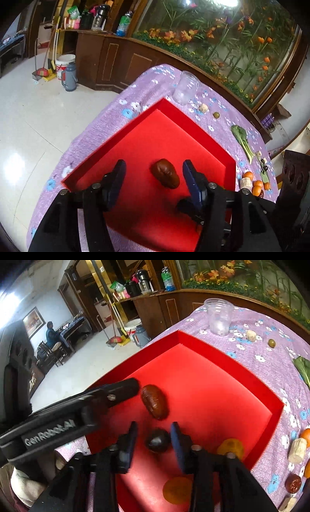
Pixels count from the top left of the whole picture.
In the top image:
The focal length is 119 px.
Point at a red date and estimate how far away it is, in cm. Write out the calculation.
Location: (165, 176)
Edge pixels: (158, 181), (174, 166)
Size in the image = sqrt((174 - 158)^2 + (181 - 166)^2) = 22 px
Actual size ≈ 3.0 cm
Distance from the camera = focal length * actual size / size in the image = 119 * 3.0 / 22 = 16.2 cm
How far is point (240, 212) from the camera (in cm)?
4.6
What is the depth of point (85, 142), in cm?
16.1
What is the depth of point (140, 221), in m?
0.12
